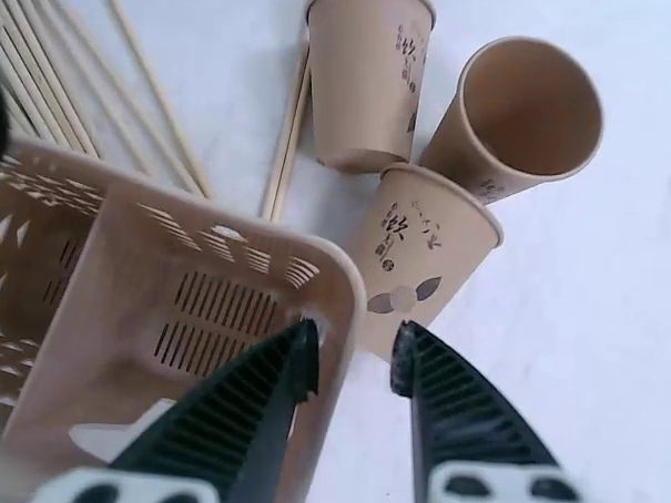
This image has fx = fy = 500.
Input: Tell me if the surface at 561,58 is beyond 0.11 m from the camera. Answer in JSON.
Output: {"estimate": true}
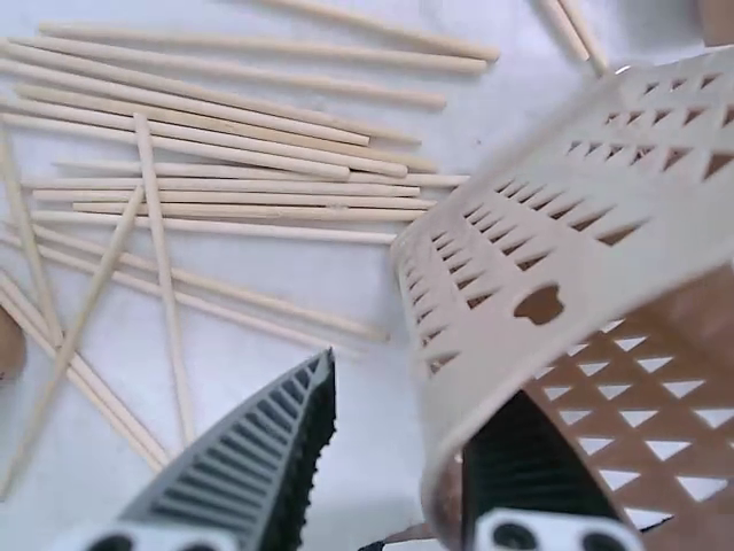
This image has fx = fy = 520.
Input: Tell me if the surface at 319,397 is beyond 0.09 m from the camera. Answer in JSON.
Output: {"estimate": true}
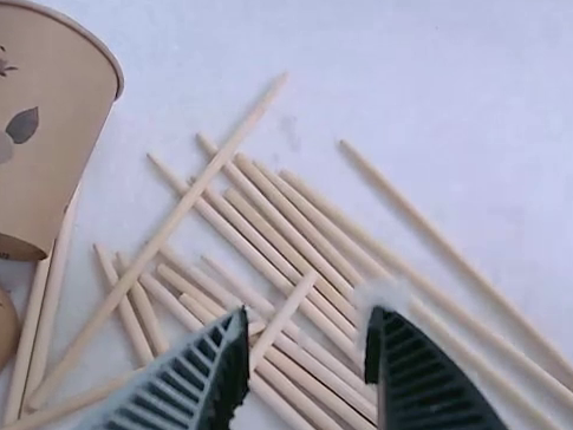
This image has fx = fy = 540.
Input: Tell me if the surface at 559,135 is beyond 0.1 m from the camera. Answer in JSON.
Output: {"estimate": true}
